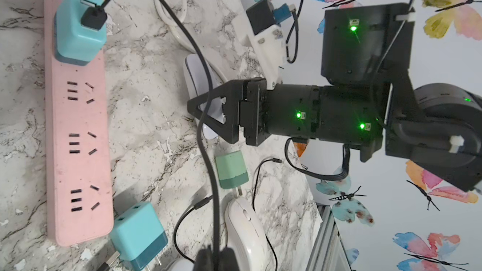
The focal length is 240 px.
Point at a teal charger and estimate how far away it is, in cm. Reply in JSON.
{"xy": [139, 238], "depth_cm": 22.3}
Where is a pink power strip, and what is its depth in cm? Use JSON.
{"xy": [79, 172], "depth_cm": 19.8}
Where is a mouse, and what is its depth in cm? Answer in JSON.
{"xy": [246, 231], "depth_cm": 34.0}
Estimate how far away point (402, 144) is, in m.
0.197
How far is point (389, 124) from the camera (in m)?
0.204
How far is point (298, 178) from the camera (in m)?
0.562
